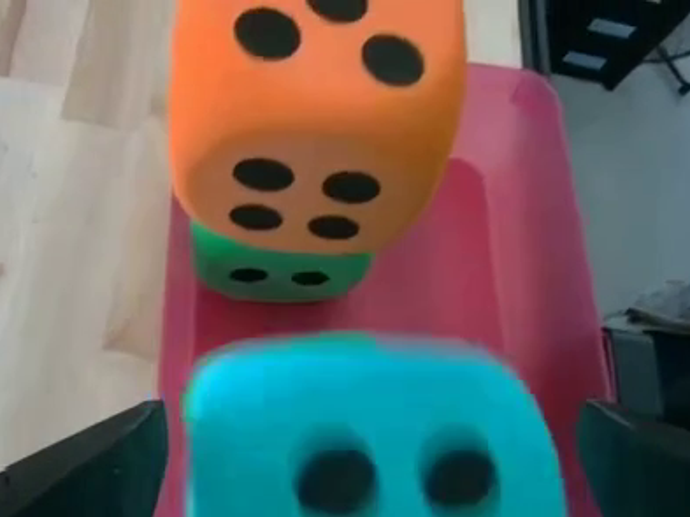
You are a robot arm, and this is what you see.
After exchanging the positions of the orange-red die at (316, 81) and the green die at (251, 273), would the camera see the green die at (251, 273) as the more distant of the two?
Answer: no
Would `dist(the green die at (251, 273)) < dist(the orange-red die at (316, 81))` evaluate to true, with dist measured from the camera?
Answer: no
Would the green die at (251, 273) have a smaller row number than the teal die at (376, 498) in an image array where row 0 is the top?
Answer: yes
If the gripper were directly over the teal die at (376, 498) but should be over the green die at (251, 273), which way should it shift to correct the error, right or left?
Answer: left
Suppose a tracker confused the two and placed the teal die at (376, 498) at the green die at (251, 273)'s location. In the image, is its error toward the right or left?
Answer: left
